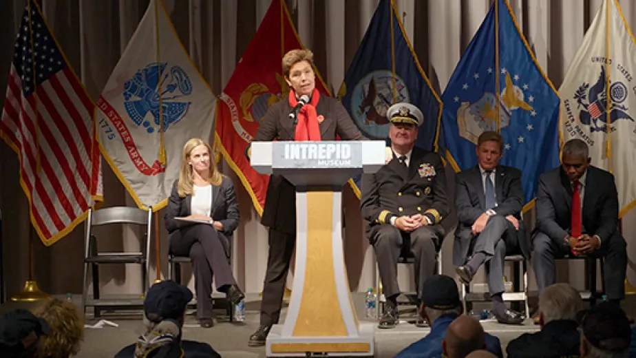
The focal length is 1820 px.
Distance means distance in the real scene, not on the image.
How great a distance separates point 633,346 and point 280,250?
4172 millimetres

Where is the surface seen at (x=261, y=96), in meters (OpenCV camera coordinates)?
(-0.42, -0.61, 13.38)

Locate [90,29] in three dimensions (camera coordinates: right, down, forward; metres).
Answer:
(-1.76, -1.16, 14.09)

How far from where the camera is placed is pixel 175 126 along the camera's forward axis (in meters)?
13.4

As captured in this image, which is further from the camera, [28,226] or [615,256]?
[28,226]

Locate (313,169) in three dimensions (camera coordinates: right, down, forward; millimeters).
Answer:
(-20, -45, 8281)

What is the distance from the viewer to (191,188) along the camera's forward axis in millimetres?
12180

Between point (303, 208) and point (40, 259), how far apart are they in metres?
6.04

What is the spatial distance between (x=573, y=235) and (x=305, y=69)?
286cm

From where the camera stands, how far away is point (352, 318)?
8.51 m

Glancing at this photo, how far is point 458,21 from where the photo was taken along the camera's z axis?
45.6 ft

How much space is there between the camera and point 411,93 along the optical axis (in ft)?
43.4

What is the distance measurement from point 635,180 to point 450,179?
1.55m

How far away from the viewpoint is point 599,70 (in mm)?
13055

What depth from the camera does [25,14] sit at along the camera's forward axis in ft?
43.0

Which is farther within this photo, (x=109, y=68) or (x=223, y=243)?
(x=109, y=68)

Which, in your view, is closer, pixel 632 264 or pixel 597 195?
pixel 597 195

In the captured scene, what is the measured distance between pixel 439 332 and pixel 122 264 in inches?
319

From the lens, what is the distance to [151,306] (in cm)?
604

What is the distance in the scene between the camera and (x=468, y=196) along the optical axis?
39.0ft

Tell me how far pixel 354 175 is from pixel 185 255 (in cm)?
345
